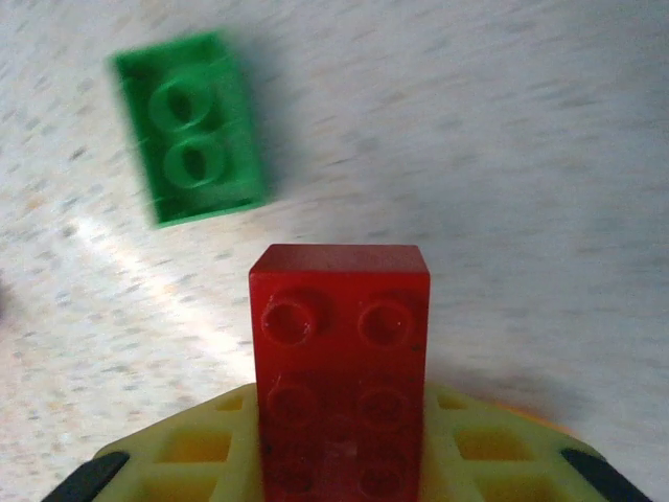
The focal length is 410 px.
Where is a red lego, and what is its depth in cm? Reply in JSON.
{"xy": [340, 311], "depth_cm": 7.0}
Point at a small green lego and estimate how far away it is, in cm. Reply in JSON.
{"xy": [182, 84], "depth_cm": 11.0}
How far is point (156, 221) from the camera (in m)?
0.115
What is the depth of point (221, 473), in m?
0.058
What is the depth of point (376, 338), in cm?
7.1
